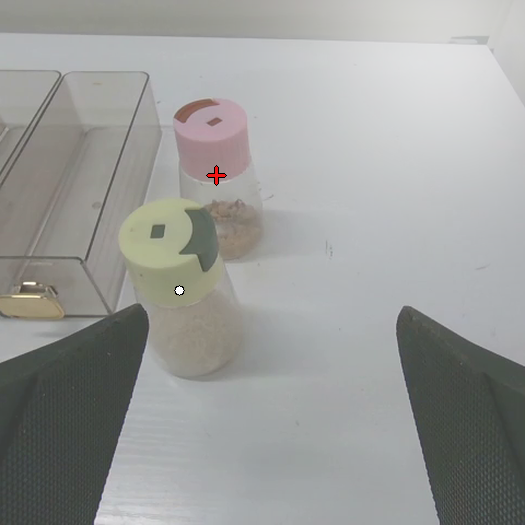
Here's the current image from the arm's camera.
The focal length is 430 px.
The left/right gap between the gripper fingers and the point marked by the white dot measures 46 mm left.
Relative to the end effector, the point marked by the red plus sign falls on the left.
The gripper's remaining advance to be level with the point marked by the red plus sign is 135 mm.
